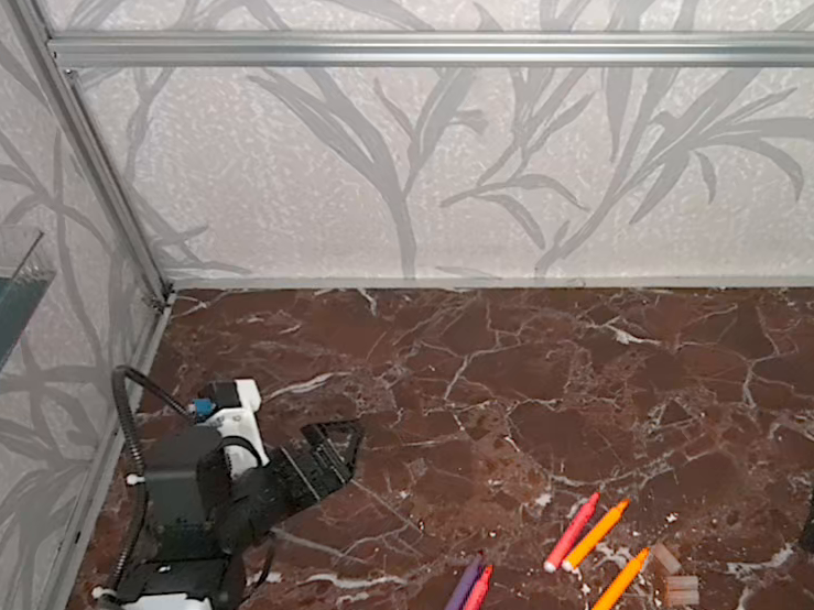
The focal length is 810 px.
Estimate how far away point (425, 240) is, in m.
1.225
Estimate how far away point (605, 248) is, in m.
1.242
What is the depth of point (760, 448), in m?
1.055
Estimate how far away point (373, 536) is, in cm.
97.6
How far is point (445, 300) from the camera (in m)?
1.226
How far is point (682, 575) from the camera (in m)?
0.938
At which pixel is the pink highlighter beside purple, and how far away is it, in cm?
(480, 595), 91.6 cm
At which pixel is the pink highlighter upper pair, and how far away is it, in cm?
(593, 501), 99.9 cm
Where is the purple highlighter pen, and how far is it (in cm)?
(467, 577), 93.4 cm
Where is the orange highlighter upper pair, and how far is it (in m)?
(572, 562), 0.941 m
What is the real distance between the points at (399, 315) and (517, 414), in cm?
25.4
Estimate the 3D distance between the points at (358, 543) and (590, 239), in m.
0.565
